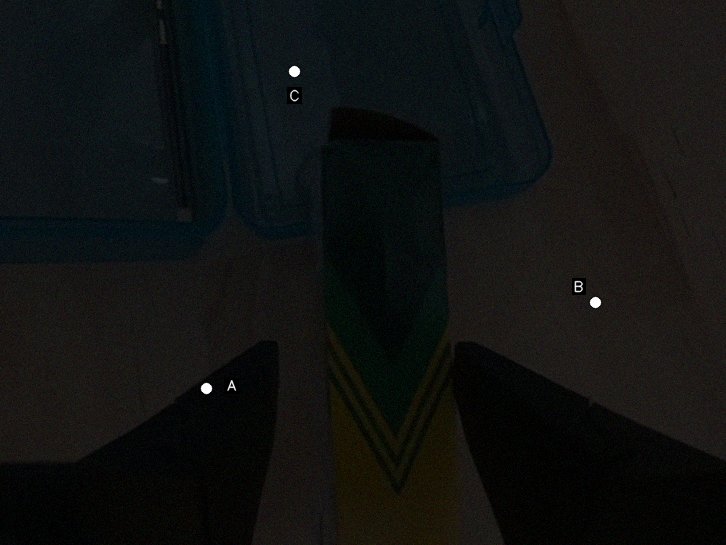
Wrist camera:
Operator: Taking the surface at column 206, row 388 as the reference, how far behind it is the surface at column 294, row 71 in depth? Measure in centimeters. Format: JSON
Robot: {"estimate_cm": 14.4}
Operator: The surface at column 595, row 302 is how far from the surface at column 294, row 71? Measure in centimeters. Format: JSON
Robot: {"estimate_cm": 16.0}
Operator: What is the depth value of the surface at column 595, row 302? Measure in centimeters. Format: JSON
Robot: {"estimate_cm": 19.3}
